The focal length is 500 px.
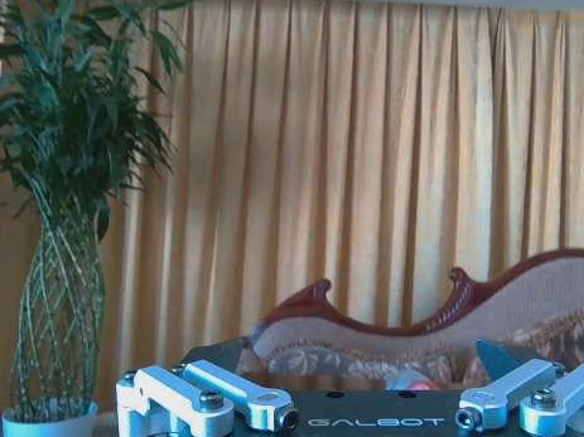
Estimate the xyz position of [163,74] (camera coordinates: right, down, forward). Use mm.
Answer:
(-675, -763, 2727)

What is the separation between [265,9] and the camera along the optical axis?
2.715m

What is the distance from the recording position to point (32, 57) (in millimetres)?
1937

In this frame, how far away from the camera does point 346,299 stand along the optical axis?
261.3cm

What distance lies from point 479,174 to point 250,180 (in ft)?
3.957

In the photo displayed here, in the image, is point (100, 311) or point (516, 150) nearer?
point (100, 311)

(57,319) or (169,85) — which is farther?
(169,85)

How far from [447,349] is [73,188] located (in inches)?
61.63

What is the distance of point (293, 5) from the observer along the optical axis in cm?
270.1

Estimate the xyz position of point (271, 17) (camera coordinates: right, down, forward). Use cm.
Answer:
(-10.2, -108.2, 271.0)

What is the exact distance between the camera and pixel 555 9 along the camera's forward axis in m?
2.560

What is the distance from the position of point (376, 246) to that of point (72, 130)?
1.493m

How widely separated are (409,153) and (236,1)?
123.4cm

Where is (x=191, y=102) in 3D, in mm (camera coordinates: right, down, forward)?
(-532, -619, 2730)

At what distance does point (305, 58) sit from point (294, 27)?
182 millimetres

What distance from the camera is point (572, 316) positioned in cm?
172.3

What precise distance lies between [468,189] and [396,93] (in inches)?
25.05

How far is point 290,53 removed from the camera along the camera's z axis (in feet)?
8.833

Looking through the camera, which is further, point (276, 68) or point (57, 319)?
point (276, 68)

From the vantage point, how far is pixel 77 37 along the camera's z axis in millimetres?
2112

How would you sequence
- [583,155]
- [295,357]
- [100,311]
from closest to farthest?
1. [295,357]
2. [100,311]
3. [583,155]

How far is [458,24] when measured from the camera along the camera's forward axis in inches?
102.50

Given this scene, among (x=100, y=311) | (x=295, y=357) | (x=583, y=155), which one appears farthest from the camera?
(x=583, y=155)
